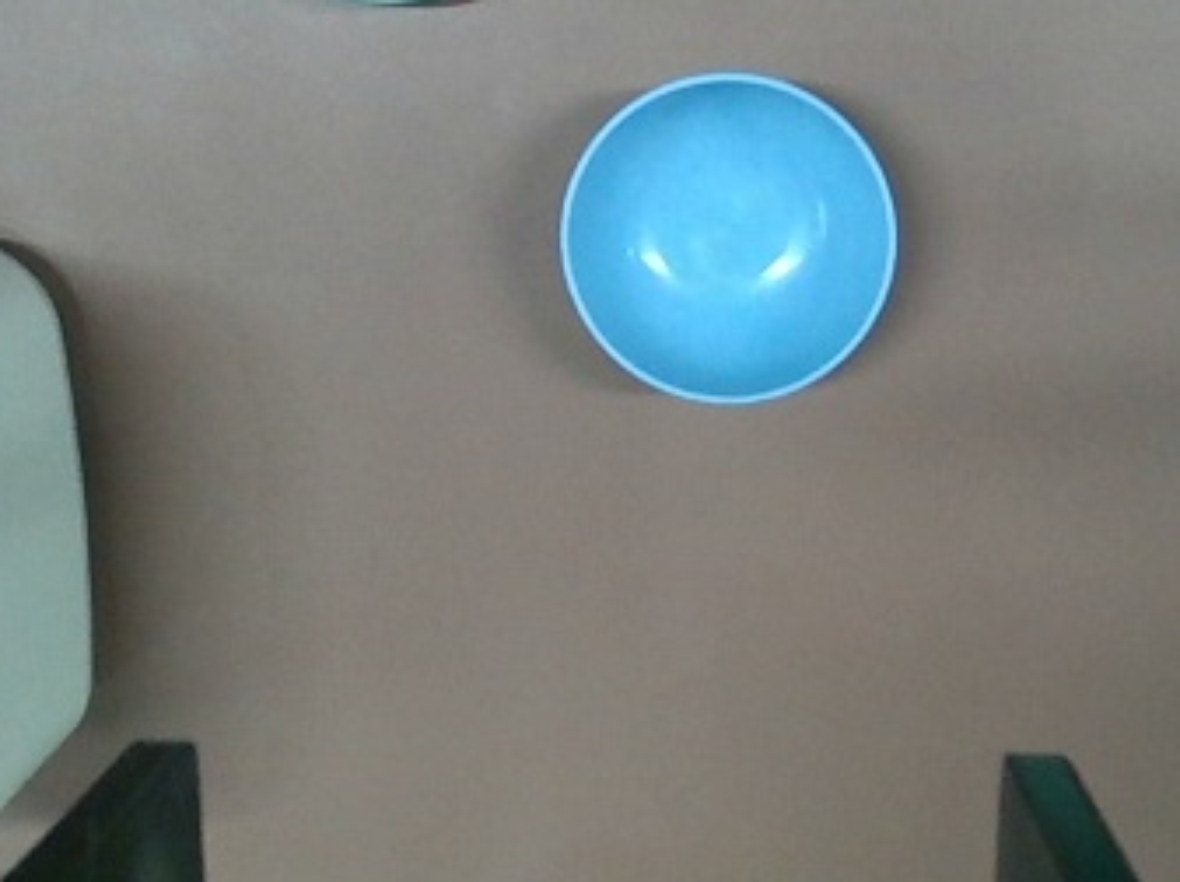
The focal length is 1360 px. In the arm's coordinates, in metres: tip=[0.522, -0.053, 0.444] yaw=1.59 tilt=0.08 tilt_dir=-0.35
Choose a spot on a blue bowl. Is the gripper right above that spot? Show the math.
Blue bowl: pixel (726, 229)
Going straight down, the gripper lands at: (693, 292)
Offset right in the picture: about 0.016 m
Offset up in the picture: about 0.028 m
Picture right, in the arm's axes = (cos(yaw), sin(yaw)) = (cos(1.59), sin(1.59)) = (-0.019, 1.000)
Picture up, in the arm's axes = (-sin(yaw), cos(yaw)) = (-1.000, -0.019)
Move = offset right * picture right + offset up * picture up = 0.016 * (-0.019, 1.000) + 0.028 * (-1.000, -0.019) = (-0.028, 0.015) m
Goal = tip + move = (0.522, -0.053) + (-0.028, 0.015) = (0.494, -0.038) m
Length of the move = sqrt((-0.028)^2 + 0.015^2) = 0.032 m
Lined up (within 0.02 m)? 0.032 >= 0.02, so no
